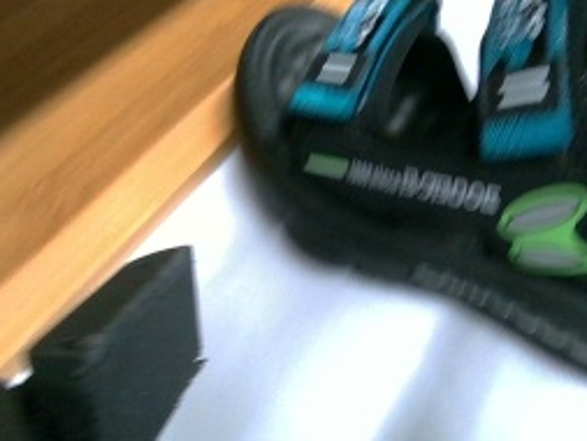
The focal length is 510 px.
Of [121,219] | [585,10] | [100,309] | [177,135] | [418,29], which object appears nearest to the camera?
[100,309]

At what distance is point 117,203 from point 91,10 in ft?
0.39

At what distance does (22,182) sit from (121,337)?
146 millimetres

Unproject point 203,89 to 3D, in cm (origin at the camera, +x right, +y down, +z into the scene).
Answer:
(-3.7, -5.4, 21.8)

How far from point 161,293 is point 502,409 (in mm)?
118

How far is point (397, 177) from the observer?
0.443 feet

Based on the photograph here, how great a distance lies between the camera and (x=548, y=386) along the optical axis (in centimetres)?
15.1

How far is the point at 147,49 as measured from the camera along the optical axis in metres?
0.23

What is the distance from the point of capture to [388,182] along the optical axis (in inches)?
5.40

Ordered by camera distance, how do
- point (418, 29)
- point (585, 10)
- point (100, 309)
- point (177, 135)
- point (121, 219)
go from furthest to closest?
point (177, 135) → point (121, 219) → point (418, 29) → point (585, 10) → point (100, 309)

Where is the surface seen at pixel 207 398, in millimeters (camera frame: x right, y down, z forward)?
(-25, 54, 155)

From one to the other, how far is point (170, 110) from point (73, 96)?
4.1cm

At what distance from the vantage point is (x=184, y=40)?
0.772 feet

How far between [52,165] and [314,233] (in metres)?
0.10

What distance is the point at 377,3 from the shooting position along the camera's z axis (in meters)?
0.15

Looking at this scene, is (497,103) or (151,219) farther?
(151,219)

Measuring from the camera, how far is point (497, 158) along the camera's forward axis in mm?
117

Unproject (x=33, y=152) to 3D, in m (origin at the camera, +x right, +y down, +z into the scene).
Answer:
(-0.096, -0.025, 0.202)

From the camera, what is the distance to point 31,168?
0.20 m

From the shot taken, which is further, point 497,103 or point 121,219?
point 121,219

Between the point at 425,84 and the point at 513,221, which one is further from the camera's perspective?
the point at 425,84

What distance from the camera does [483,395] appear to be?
0.494ft

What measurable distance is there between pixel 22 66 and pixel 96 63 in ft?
0.10
